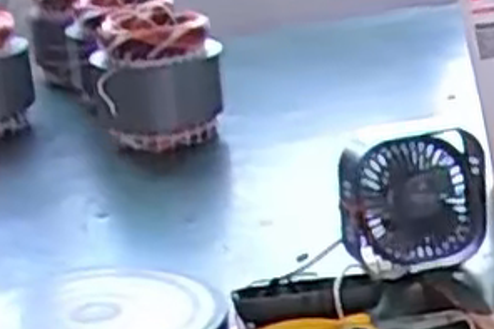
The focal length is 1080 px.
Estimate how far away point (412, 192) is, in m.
0.845
